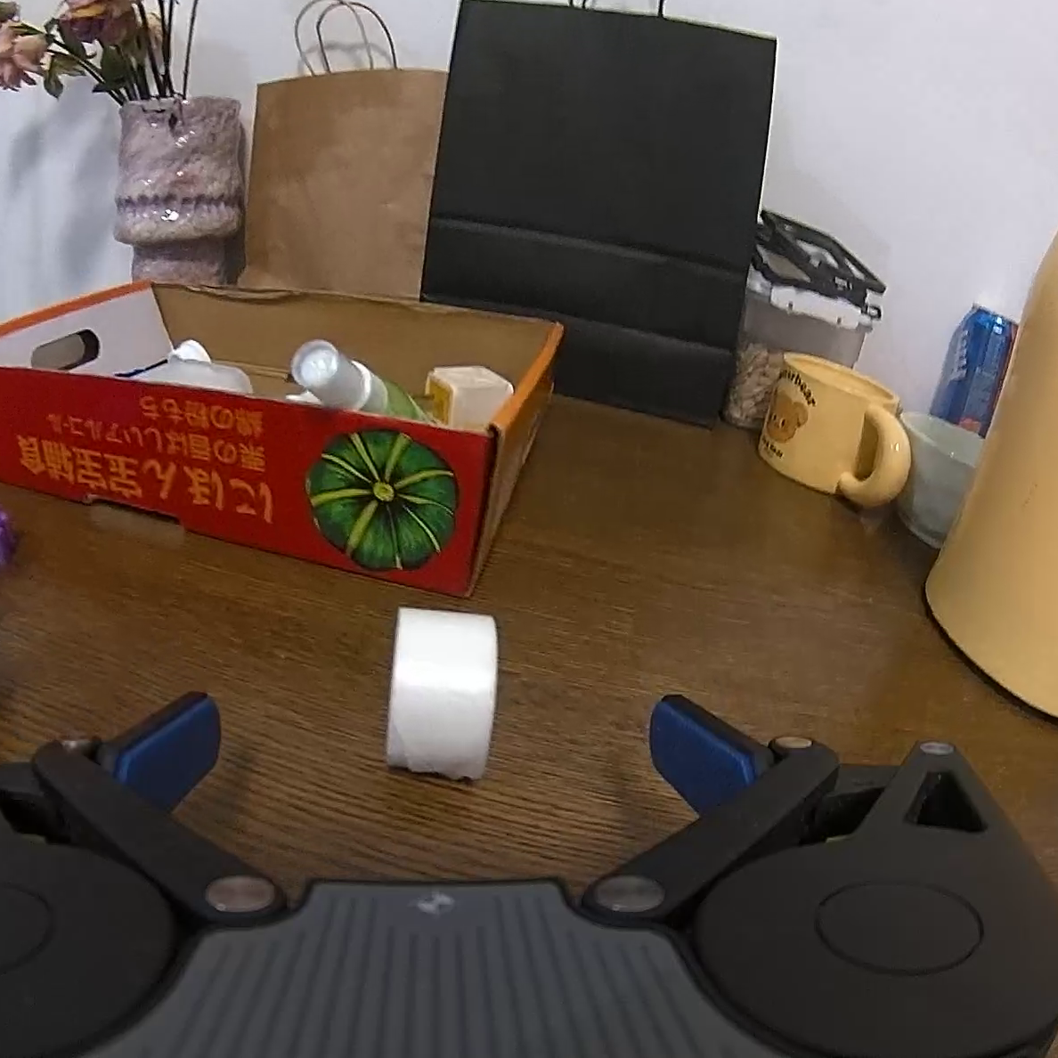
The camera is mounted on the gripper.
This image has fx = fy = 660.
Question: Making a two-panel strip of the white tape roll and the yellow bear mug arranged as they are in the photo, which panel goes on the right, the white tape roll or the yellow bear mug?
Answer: the yellow bear mug

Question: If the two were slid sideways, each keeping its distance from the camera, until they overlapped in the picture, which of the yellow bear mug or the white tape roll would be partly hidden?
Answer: the yellow bear mug

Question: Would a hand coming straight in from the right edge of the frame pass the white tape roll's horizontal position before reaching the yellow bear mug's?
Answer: no

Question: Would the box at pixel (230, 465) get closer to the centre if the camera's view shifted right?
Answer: no

